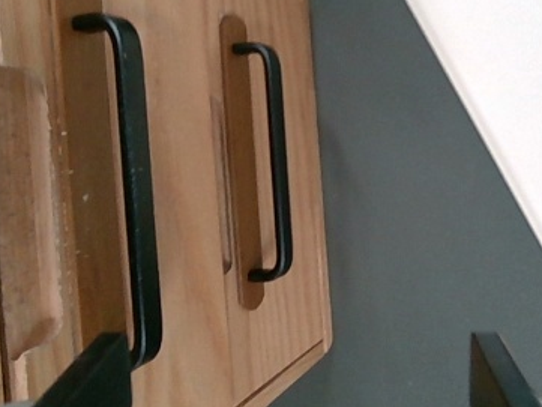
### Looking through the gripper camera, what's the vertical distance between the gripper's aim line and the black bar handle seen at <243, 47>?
up by 0.088 m

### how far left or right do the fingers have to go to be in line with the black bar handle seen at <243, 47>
left by 0.052 m

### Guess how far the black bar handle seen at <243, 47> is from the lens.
around 0.406 m

